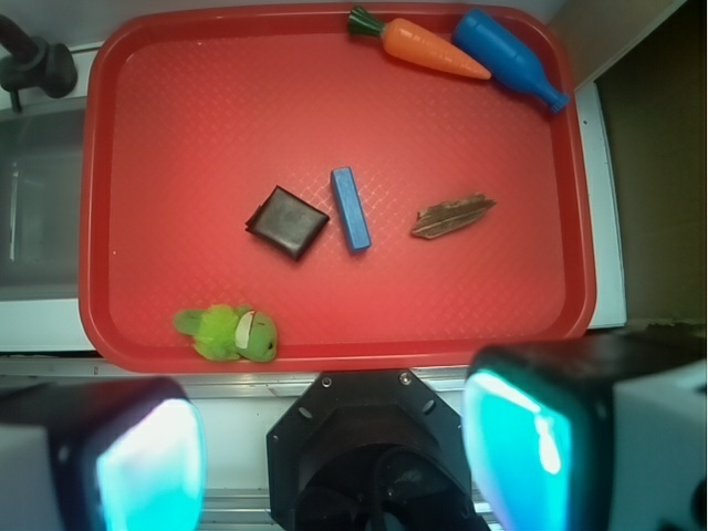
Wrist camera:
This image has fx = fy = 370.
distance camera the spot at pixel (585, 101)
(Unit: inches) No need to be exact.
13 inches
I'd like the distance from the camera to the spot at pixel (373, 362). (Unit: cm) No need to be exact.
29 centimetres
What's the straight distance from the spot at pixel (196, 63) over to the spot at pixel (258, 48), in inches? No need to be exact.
2 inches
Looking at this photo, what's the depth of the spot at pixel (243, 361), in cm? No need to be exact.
28 centimetres
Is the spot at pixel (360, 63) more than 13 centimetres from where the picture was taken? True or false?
true
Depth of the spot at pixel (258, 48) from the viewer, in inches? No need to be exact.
13 inches
